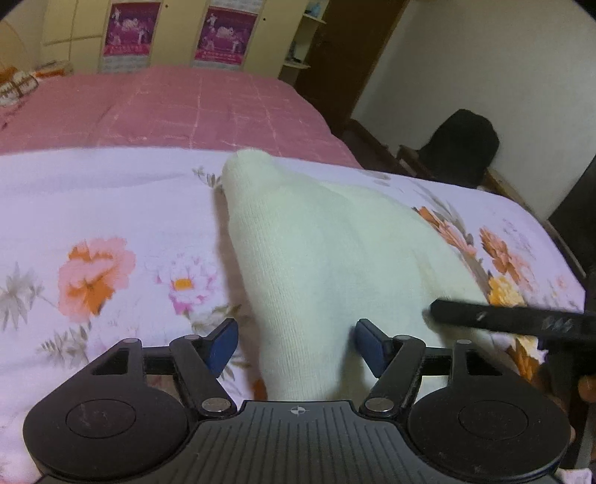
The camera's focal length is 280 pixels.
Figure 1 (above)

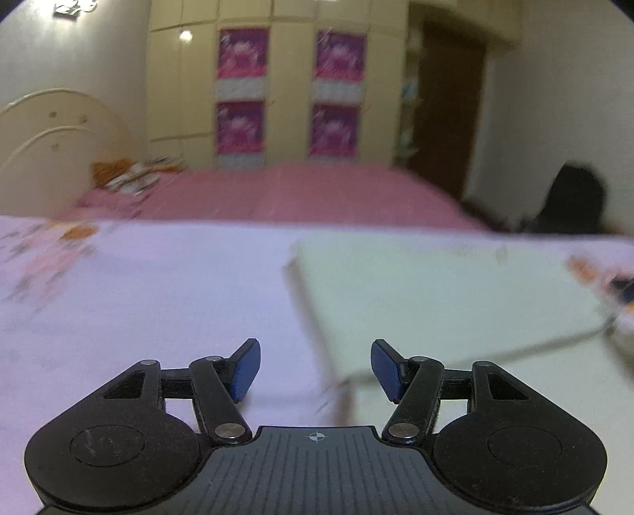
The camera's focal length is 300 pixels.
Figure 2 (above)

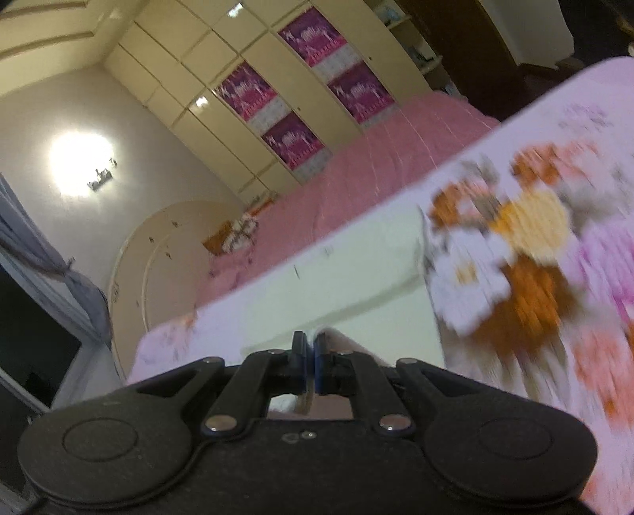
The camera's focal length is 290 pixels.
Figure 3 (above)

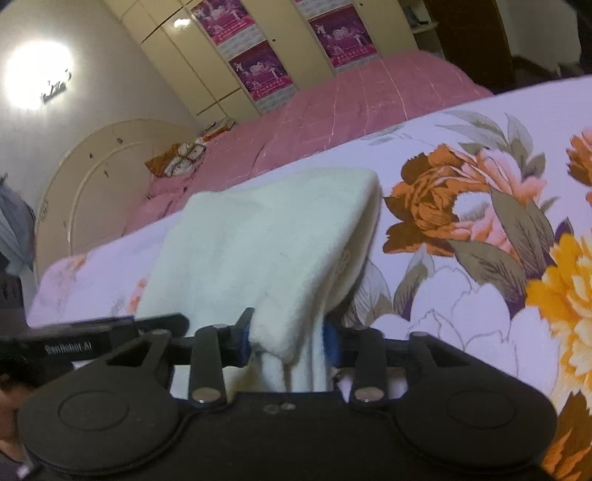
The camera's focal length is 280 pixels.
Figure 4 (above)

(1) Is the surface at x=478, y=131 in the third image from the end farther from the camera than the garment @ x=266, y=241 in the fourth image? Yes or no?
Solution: Yes
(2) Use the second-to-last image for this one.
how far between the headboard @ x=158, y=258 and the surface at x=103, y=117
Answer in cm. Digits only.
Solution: 141.2
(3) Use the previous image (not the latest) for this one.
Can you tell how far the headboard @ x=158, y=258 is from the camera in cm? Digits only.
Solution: 174.4
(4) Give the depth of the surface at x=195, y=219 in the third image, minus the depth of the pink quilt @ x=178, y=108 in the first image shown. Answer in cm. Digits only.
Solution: 129.8
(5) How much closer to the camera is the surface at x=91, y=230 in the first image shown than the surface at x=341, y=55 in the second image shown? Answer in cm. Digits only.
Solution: 167.5
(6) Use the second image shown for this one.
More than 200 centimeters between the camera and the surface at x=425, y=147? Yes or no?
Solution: Yes
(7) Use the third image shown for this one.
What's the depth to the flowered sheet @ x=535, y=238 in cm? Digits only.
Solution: 27.5
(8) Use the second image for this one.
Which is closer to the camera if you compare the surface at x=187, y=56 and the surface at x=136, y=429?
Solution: surface at x=136, y=429
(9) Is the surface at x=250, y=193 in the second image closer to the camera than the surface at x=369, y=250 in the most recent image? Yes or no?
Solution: No
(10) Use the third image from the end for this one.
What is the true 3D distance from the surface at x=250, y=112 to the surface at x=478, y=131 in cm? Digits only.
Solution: 249.5
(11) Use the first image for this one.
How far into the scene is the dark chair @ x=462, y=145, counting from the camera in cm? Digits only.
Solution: 176.0
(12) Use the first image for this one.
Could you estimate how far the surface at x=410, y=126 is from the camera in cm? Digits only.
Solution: 241.1
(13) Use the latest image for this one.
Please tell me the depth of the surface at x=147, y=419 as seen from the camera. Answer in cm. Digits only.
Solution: 4.5
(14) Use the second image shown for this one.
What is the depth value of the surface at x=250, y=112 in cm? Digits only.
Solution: 201.6
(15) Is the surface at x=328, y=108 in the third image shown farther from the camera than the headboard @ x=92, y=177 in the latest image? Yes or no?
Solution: Yes
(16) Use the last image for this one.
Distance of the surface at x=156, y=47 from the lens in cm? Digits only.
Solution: 173.1
